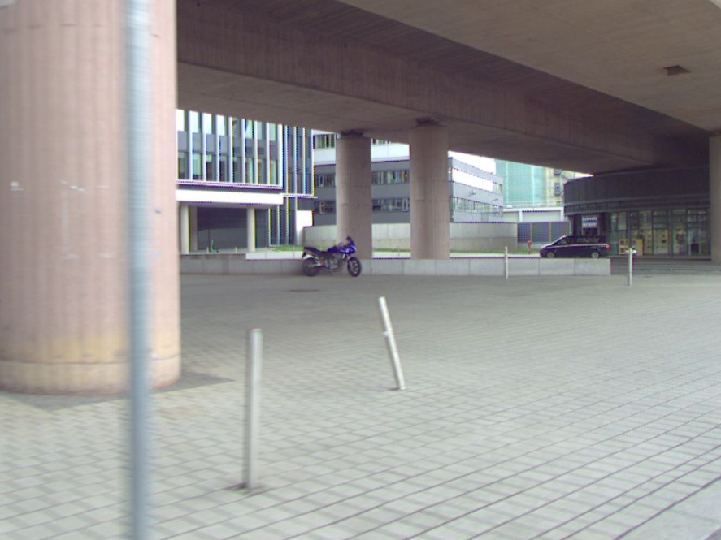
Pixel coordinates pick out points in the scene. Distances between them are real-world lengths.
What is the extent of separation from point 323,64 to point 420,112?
9.58 metres

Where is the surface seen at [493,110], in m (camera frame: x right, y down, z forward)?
(7.27, -8.63, 47.07)

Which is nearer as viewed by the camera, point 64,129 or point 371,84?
point 64,129

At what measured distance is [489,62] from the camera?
43.2 m

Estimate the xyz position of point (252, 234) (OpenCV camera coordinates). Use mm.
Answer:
(-10463, -3239, 76909)

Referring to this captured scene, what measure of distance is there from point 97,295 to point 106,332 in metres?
0.35

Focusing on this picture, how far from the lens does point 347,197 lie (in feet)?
148

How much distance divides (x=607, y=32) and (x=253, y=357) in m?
21.5

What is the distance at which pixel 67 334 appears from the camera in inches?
283

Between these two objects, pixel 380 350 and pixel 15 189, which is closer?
pixel 15 189

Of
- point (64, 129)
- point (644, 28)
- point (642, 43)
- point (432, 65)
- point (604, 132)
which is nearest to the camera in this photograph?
point (64, 129)

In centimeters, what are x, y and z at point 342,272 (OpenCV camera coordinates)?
(-63, 8, 2599)

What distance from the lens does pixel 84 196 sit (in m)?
7.18

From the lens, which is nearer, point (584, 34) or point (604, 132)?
point (584, 34)

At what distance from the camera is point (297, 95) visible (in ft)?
117

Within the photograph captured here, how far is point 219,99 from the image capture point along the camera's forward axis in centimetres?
3551

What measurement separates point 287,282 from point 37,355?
15110 mm

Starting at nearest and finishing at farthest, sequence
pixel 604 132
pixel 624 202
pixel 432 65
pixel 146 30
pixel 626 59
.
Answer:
pixel 146 30 < pixel 626 59 < pixel 432 65 < pixel 604 132 < pixel 624 202

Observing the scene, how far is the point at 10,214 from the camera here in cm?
720

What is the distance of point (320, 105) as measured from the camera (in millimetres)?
38605

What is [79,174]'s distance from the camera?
282 inches

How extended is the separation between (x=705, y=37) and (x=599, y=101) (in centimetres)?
2861

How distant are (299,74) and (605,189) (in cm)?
5138
